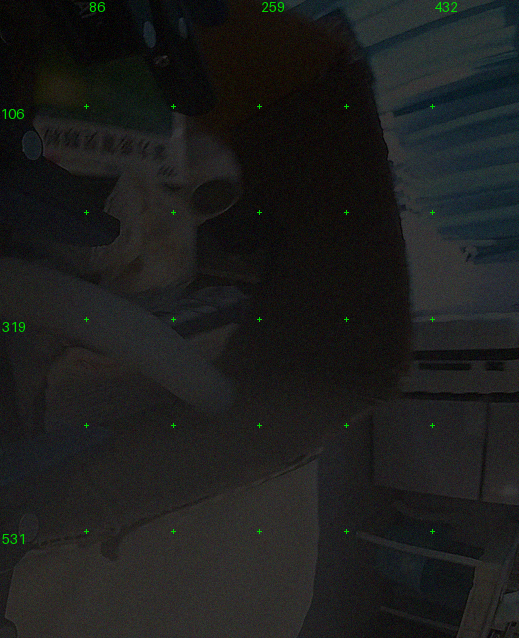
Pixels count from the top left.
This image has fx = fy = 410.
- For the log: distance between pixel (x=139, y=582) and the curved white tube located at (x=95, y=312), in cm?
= 23.4
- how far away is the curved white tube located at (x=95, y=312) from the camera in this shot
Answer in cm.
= 13.2
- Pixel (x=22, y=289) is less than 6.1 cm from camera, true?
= nope
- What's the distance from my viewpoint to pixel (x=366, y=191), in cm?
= 23.6
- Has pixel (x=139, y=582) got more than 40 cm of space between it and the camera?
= nope
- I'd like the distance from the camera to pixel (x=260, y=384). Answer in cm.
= 28.3
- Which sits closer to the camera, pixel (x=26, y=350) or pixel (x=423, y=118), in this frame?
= pixel (x=26, y=350)
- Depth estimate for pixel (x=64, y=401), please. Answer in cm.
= 15.4
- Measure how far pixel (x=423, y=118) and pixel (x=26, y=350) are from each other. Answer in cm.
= 215.1
